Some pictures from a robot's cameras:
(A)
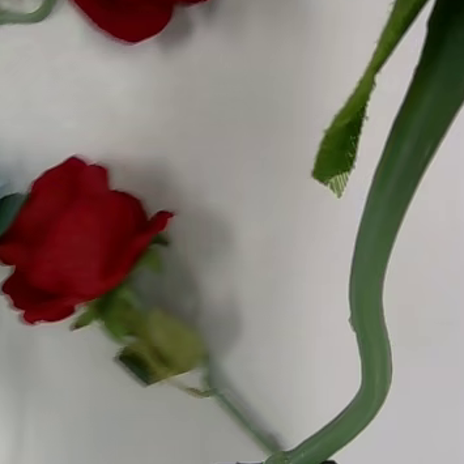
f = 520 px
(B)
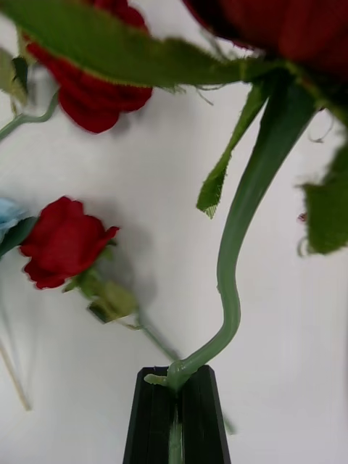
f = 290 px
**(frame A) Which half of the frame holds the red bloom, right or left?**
left

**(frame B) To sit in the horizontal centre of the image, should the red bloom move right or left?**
right

